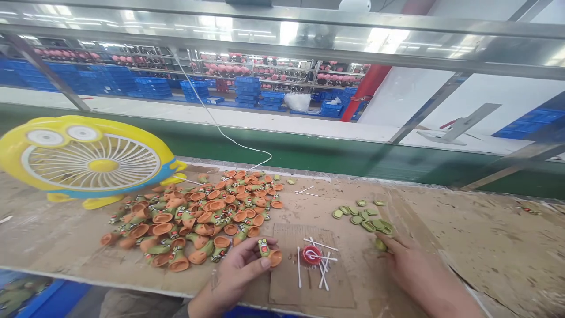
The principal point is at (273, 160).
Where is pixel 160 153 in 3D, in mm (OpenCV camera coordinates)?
(-301, -24, 368)

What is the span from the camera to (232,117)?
3.383 ft

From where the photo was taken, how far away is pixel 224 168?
20.83 inches

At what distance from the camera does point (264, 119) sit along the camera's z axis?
102.8 centimetres

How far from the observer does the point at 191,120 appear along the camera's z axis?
90.4 cm

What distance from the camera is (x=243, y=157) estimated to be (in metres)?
0.612

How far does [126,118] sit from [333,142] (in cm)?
124.2

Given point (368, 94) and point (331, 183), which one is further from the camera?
point (368, 94)

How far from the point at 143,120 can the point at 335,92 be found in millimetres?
6466

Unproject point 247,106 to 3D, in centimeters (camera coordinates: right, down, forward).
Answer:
(-64.1, -172.0, 332.0)

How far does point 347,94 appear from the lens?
3.141 meters

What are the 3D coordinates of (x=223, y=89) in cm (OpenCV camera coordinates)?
(-177.2, -329.3, 484.9)

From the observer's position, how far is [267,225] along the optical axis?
14.02 inches

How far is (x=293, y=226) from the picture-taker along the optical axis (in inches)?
13.99

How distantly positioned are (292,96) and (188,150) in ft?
11.578

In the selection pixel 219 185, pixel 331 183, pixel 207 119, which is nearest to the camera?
pixel 219 185

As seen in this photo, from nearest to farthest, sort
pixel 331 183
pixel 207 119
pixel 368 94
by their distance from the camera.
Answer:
pixel 331 183
pixel 207 119
pixel 368 94

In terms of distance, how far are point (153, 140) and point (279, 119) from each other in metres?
0.849

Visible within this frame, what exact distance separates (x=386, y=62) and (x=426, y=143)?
813mm

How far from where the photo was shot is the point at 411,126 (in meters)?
0.741

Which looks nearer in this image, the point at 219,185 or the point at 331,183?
the point at 219,185

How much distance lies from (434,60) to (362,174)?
0.756 metres
